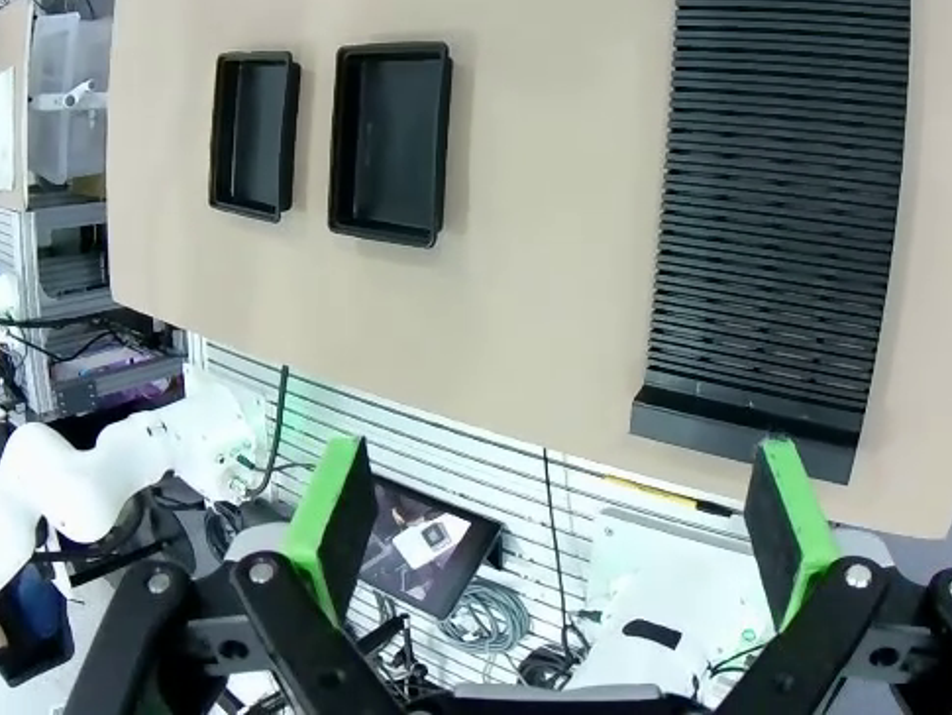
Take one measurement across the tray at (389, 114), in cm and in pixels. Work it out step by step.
True span ≈ 18.9 cm
Opposite edges: (383, 240), (395, 44)
Span in the image = sqrt((395 - 383)^2 + (240 - 44)^2) = 196 px
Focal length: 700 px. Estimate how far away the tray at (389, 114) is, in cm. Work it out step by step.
Distance from the camera = focal length * true span / span in the image = 700 * 18.9 / 196 = 67.5 cm
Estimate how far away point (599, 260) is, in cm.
59.4
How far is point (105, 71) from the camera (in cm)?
191.0
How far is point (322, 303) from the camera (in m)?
0.765
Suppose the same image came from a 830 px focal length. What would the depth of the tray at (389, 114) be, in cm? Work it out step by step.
Distance from the camera = focal length * true span / span in the image = 830 * 18.9 / 196 = 80.0 cm
